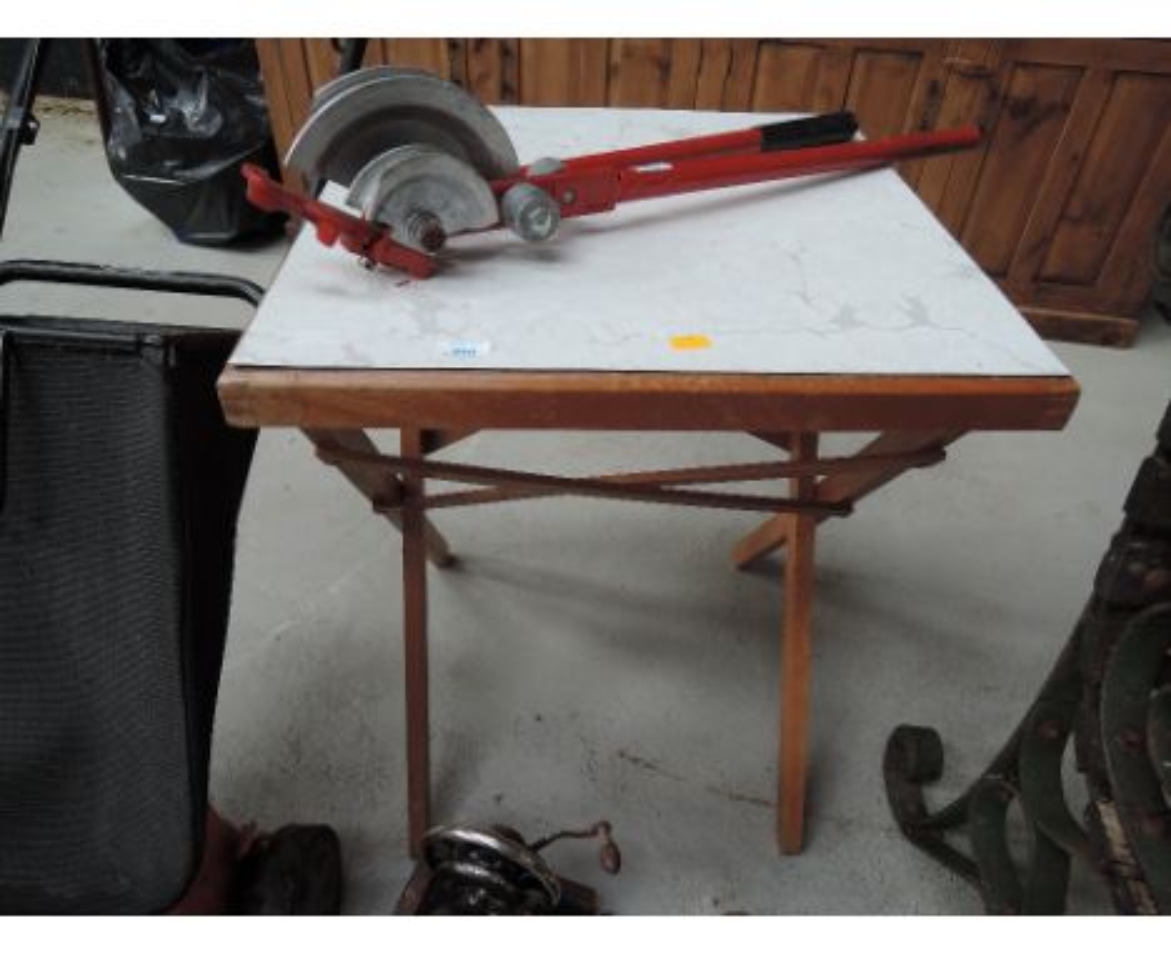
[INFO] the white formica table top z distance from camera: 34.1 inches.
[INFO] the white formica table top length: 22.1 inches.
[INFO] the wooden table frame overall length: 23.2 inches.
